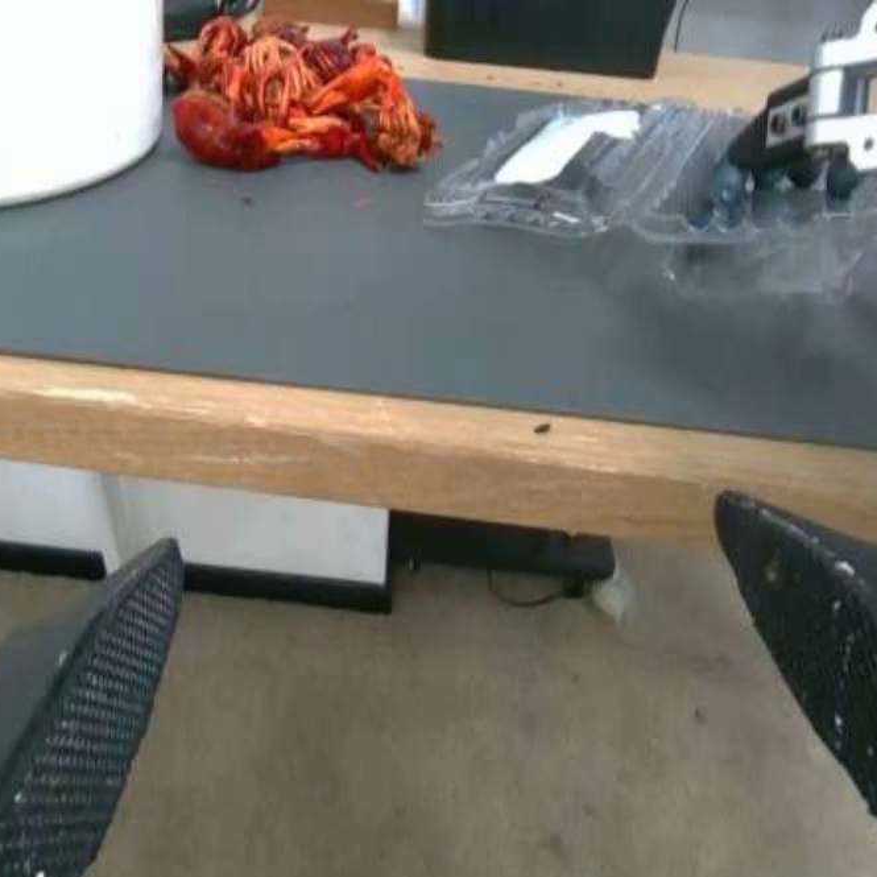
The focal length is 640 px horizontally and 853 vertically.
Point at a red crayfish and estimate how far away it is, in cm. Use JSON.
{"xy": [271, 94], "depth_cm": 39.3}
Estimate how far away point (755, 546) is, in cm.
10.6
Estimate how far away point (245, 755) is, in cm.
98.2
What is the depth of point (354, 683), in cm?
108.0
